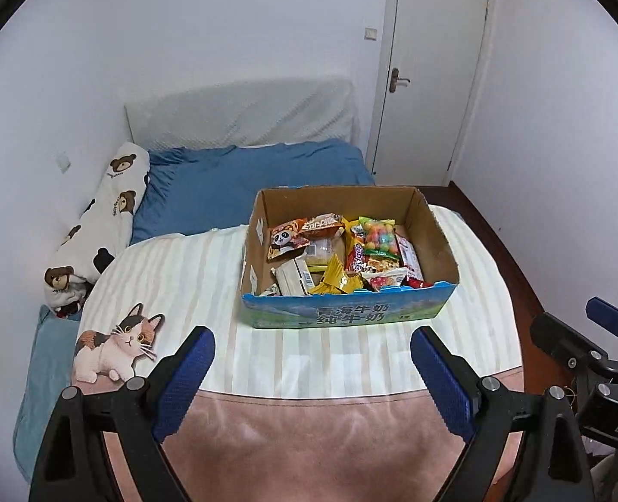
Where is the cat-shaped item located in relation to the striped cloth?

The cat-shaped item is on the left side of the striped cloth.

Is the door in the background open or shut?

Shut

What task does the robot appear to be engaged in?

The robot appears to be handling packaged snacks in a cardboard box.

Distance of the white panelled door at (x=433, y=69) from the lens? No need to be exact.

1.4 m

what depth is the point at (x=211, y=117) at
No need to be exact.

1.4 m

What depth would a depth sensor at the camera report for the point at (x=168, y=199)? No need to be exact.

1.2 m

